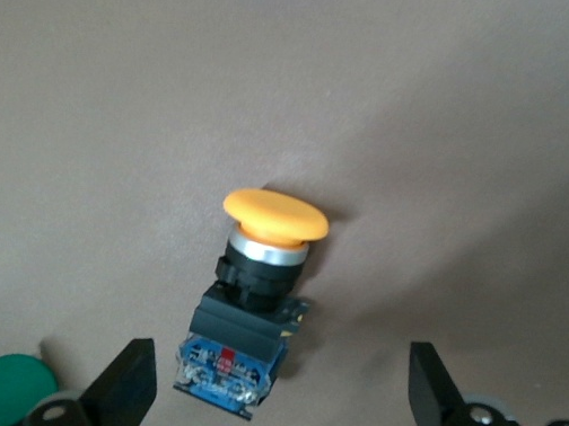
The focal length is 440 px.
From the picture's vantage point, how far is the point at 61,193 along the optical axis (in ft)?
0.686

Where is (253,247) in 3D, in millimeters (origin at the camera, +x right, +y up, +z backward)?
(-11, -12, -153)

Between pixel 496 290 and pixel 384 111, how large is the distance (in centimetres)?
8.1

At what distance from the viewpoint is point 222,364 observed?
0.545ft

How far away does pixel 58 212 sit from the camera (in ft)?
0.690

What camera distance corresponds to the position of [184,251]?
0.195 metres

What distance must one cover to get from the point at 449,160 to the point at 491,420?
9.3cm

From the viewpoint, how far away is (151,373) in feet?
0.510

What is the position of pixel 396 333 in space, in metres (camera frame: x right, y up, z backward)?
(0.045, -0.048, -0.174)

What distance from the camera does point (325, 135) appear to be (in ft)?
0.570

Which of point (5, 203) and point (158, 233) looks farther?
point (5, 203)

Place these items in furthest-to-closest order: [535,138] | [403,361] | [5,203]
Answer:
[5,203] > [403,361] > [535,138]

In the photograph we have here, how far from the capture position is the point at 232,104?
0.599 feet

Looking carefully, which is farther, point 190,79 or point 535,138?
point 190,79

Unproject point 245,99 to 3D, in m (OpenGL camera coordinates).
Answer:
(-0.016, 0.047, -0.181)

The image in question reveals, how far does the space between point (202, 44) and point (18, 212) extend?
0.396ft

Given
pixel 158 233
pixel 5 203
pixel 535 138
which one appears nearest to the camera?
pixel 535 138

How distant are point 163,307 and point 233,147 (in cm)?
7.9

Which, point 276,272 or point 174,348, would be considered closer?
point 276,272

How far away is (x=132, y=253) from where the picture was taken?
0.664ft

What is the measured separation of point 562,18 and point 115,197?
19.5 centimetres

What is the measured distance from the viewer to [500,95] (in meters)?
0.155

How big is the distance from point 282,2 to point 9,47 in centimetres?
13.3
